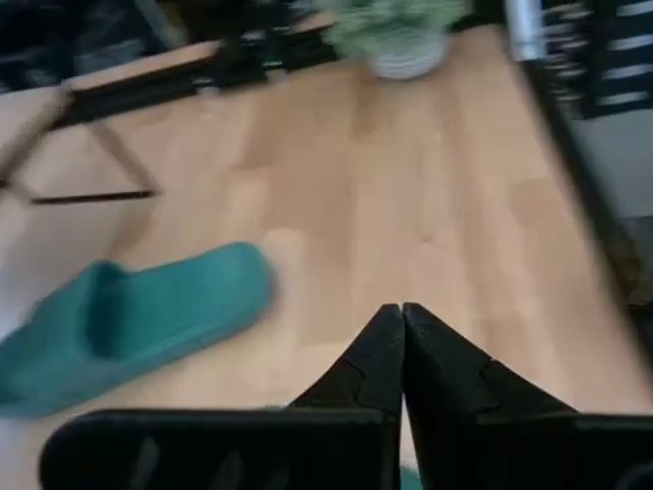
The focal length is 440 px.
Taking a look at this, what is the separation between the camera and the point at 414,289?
350 mm

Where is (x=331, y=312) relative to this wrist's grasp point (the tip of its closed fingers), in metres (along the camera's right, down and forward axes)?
(-0.014, 0.035, 0.252)

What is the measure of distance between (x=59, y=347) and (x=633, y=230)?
409 millimetres

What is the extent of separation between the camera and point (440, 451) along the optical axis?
7.0 centimetres

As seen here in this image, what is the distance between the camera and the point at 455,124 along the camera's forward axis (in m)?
0.467

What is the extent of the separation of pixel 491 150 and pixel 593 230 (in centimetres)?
13.2

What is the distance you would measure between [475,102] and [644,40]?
11.99 inches

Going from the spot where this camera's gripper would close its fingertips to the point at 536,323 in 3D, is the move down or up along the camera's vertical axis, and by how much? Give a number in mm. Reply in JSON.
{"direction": "down", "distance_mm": 35}

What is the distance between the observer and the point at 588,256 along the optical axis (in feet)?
1.043

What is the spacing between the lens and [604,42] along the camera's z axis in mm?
575

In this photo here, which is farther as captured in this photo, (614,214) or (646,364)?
(614,214)

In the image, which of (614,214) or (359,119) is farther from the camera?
(359,119)

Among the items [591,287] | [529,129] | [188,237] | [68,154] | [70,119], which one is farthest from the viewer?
[70,119]

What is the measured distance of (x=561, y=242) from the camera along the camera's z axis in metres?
0.333

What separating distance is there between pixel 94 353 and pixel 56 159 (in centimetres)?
46.8

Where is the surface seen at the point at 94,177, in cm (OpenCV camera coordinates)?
(-31.8, -9.2, 62.8)

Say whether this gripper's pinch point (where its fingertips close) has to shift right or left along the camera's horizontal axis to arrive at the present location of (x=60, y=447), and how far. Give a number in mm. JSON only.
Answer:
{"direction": "left", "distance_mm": 40}

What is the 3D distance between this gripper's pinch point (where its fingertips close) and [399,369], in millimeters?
37

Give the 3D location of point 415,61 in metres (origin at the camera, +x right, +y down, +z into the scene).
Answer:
(0.106, -0.216, 0.513)

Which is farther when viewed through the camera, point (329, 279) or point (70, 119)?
point (70, 119)

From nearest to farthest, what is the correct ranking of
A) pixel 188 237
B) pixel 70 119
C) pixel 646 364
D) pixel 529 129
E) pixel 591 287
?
pixel 646 364 → pixel 591 287 → pixel 529 129 → pixel 188 237 → pixel 70 119

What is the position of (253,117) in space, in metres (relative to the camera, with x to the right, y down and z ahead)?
(-0.096, -0.171, 0.601)

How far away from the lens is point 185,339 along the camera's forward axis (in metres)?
0.362

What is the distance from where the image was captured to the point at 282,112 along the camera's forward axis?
1.933ft

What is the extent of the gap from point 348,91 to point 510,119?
0.216 metres

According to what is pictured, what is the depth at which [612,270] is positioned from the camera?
0.300 meters

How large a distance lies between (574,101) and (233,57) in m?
0.514
